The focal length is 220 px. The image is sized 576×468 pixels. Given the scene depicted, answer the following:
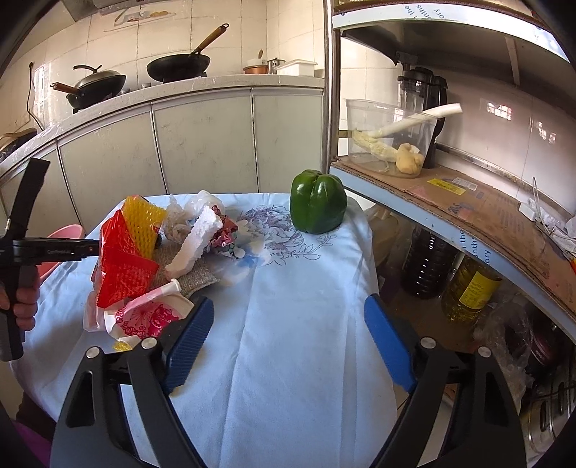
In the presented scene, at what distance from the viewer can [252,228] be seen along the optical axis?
0.33 meters

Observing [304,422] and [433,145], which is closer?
[304,422]

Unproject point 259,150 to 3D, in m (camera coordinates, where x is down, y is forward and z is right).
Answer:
(-0.370, 0.887, -0.125)

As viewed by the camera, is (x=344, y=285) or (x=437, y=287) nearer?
(x=344, y=285)

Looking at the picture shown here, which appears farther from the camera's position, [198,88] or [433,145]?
[198,88]

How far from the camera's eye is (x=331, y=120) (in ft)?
1.51

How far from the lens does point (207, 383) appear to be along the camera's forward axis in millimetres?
144

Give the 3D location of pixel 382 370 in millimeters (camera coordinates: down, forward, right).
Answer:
(111, 149, 78)

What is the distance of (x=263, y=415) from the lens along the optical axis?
124 mm

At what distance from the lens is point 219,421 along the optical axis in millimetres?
117

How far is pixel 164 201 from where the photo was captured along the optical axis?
1.320ft

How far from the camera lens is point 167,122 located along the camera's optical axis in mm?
621

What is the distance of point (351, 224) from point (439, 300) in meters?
0.57

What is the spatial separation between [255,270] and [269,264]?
0.063 feet

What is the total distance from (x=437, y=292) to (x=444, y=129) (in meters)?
0.56

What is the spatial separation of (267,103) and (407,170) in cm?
65.0

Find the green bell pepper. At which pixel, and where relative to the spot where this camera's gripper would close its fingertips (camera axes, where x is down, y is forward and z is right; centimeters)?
(318, 201), offset (-8.3, 15.2, 3.7)

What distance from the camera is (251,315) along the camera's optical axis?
0.21 meters

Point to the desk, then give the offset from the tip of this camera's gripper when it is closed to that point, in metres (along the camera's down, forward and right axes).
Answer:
(295,360), offset (0.067, 0.036, 0.005)
